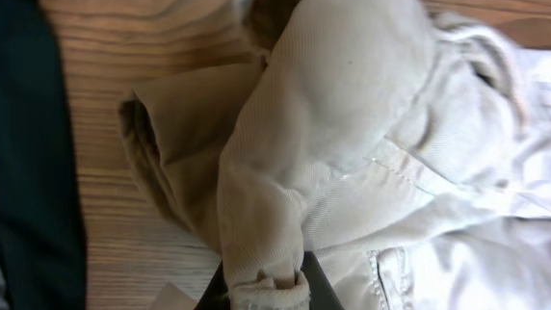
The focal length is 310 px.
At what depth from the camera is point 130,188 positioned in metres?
0.211

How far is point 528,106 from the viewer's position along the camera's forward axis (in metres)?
0.216

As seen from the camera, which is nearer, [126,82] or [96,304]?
[126,82]

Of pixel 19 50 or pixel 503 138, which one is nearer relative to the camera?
pixel 19 50

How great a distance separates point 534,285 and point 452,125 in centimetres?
15.4

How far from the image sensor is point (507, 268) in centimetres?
24.0

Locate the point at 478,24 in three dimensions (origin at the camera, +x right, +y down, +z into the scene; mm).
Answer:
(133, -86, 205)

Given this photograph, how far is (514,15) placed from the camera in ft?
0.695

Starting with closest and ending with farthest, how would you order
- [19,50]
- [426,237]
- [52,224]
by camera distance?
[19,50] → [52,224] → [426,237]

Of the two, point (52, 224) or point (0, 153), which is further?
point (52, 224)

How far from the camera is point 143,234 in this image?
22.0 cm

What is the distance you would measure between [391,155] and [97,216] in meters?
0.202

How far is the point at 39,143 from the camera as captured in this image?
0.184m

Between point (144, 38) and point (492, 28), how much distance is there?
22.9 centimetres

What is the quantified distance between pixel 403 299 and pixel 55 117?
0.261 metres

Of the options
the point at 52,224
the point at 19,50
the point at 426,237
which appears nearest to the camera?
the point at 19,50

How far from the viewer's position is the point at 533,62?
0.216 m

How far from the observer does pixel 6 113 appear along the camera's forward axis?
0.172 metres

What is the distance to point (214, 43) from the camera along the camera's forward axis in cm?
19.6

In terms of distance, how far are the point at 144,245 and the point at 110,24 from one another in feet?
0.488

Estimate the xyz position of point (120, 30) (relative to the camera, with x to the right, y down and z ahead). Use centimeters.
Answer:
(-9.5, -7.6, 18.9)

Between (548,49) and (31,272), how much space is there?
378 millimetres

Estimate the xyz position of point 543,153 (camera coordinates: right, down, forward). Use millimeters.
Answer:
(195, -1, 228)
